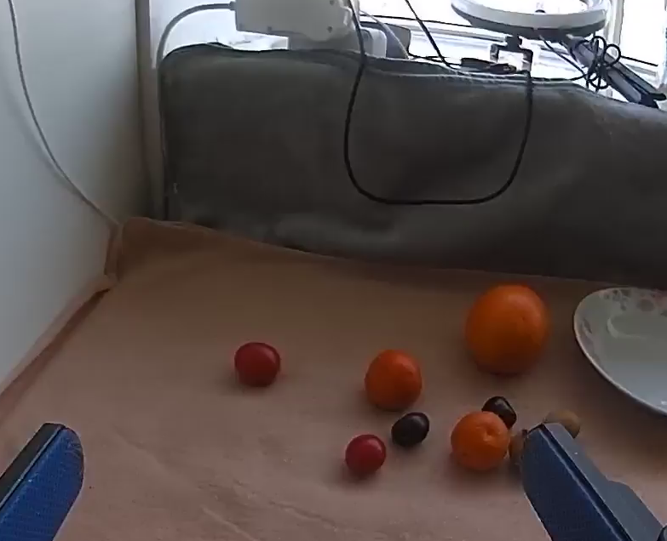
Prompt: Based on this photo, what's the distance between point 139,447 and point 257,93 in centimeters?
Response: 31.6

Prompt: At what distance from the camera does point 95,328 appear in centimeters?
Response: 39.6

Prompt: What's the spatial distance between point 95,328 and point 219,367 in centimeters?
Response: 11.6

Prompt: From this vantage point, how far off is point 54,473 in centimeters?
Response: 9.0

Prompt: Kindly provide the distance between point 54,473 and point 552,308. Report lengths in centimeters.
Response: 44.6

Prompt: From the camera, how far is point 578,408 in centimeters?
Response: 35.0

